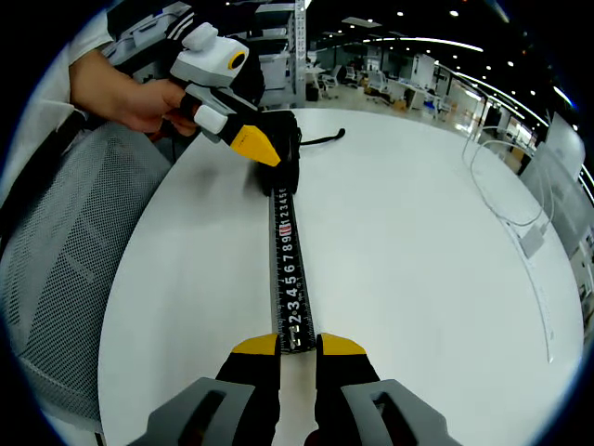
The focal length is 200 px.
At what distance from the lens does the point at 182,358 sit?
0.11 metres

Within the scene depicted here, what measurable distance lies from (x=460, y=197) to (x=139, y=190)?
1.688ft

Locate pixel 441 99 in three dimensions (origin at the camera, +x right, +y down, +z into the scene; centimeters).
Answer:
(321.0, -309.7, 274.5)

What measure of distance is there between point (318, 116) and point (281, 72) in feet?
2.64

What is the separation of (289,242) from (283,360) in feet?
0.30

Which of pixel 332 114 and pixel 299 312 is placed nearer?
pixel 299 312

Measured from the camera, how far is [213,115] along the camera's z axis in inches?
5.95

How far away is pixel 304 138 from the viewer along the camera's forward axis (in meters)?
0.32

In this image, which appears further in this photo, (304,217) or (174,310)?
(304,217)

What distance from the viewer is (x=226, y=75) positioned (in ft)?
0.57

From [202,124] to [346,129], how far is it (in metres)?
0.30

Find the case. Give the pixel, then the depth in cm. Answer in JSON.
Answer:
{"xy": [283, 154], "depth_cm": 19.2}

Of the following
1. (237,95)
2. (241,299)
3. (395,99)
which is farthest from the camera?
(395,99)

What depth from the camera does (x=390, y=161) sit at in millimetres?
277

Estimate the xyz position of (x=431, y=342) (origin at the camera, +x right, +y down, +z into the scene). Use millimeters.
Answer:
(107, 86, 116)

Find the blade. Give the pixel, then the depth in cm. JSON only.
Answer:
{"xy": [289, 280], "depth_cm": 13.8}

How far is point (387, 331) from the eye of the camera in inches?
4.99

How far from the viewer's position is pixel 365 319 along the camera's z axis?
0.440ft

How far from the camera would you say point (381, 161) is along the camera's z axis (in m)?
0.27
